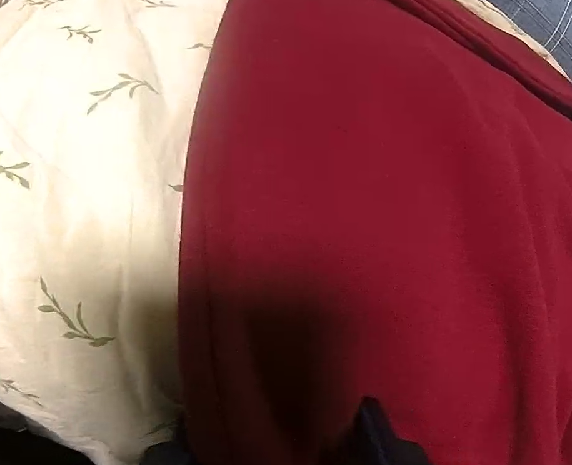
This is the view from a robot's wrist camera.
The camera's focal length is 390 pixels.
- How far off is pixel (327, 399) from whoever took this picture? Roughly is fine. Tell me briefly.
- The camera is 10 centimetres from pixel (327, 399).
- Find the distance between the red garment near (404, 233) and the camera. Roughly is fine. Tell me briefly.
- The red garment near (404, 233) sits about 13 centimetres away.
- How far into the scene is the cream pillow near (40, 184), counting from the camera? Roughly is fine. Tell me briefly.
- 9 centimetres.
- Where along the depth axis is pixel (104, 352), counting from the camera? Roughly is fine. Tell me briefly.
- I'd say 9 centimetres.
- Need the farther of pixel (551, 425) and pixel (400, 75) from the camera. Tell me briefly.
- My answer is pixel (400, 75).
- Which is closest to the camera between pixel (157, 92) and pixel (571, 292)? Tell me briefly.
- Pixel (157, 92) is closer.
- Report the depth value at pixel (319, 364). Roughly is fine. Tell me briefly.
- It's about 10 centimetres away.
